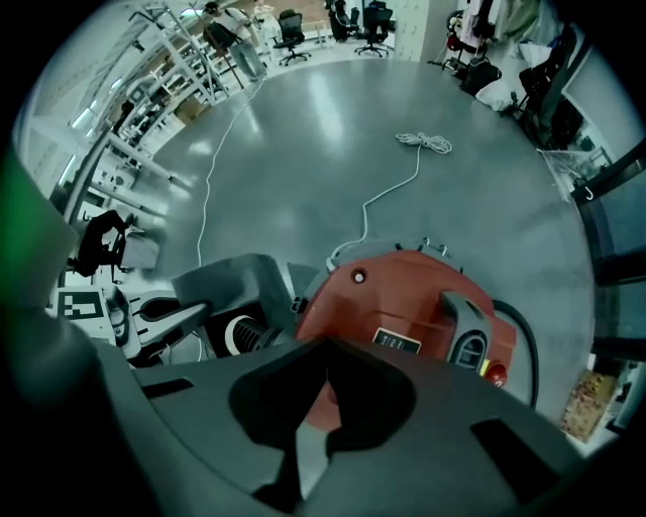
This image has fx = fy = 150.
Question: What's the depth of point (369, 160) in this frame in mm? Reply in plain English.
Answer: Point (369, 160) sits 605 millimetres from the camera.

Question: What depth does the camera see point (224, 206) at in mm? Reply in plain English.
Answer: The camera is separated from point (224, 206) by 677 millimetres.

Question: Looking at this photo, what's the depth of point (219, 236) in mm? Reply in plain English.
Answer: In camera coordinates, point (219, 236) has a depth of 651 millimetres.

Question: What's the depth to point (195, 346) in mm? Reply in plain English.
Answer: Along the camera's viewing axis, point (195, 346) is 591 millimetres out.

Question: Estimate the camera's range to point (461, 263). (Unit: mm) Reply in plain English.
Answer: The depth of point (461, 263) is 479 millimetres.

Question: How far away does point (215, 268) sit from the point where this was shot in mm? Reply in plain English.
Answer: The camera sees point (215, 268) at a depth of 185 millimetres.

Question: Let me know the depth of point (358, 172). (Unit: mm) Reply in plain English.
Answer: In camera coordinates, point (358, 172) has a depth of 601 millimetres.

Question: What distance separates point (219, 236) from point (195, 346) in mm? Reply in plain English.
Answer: The vector from point (219, 236) to point (195, 346) has a length of 598 millimetres.

